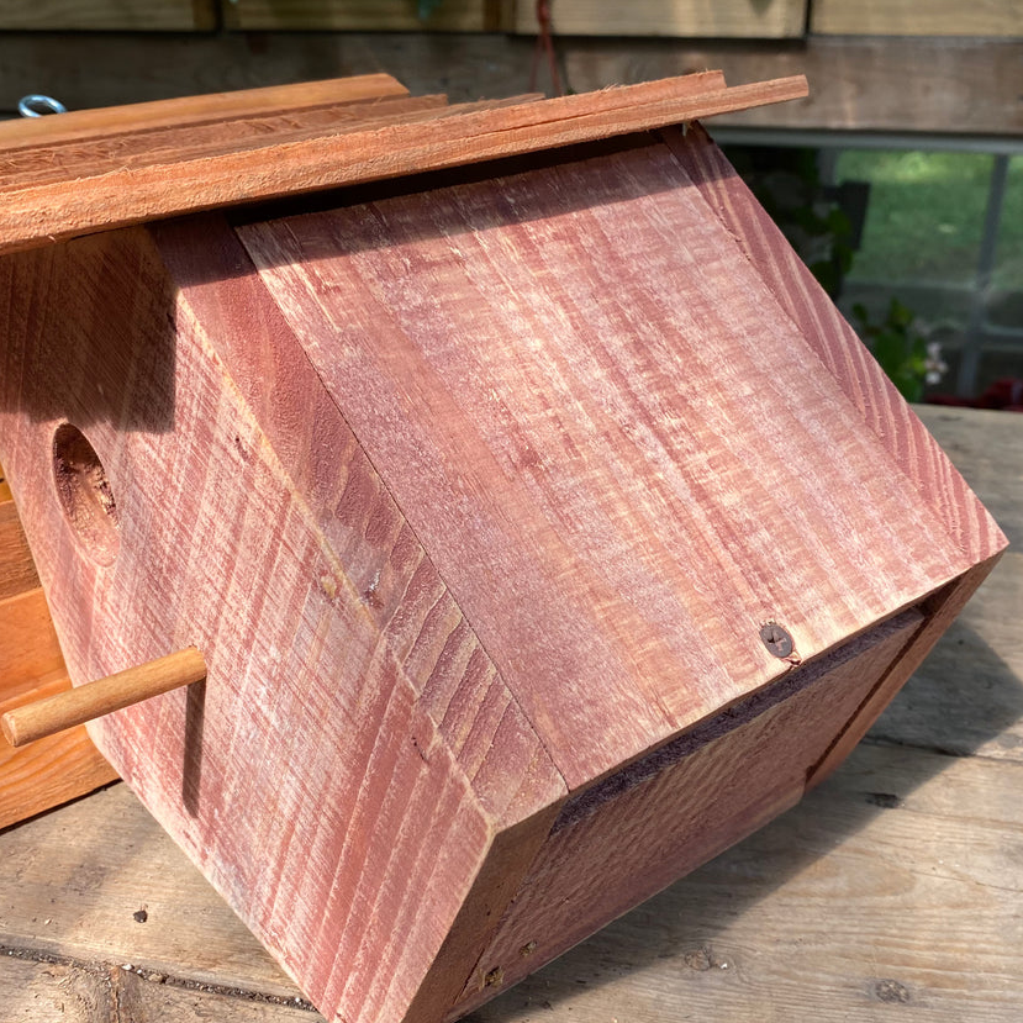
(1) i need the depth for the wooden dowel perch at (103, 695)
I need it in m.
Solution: It's roughly 0.396 m from the lens.
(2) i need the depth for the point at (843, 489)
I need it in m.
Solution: It's roughly 0.419 m from the lens.
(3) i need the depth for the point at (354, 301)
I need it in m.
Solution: It's roughly 0.379 m from the lens.
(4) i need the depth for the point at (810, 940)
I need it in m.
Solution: It's roughly 0.446 m from the lens.
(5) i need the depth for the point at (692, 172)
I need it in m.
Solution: It's roughly 0.473 m from the lens.
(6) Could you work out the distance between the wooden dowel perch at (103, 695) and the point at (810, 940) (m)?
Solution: Looks like 0.193 m.
